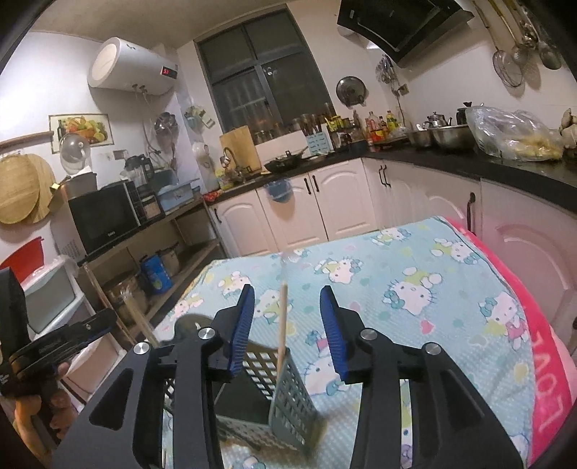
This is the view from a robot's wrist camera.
### Range to the spot at pixel column 139, row 84?
Somewhere near 1.18 m.

### Verify: the spot at pixel column 220, row 228 has smaller depth from the camera than the spot at pixel column 345, row 394. Answer yes or no.
No.

### Which is the far one, the spot at pixel column 115, row 240 or the spot at pixel column 176, row 194?
The spot at pixel column 176, row 194 is more distant.

### Say the depth of the spot at pixel column 366, row 145.
About 1.71 m.

### what is distance of the spot at pixel column 335, row 192 to the camera
Somewhere near 1.58 m.

### Please give distance of the spot at pixel column 115, row 240 from the spot at pixel column 366, row 145.
I'd say 1.92 m.

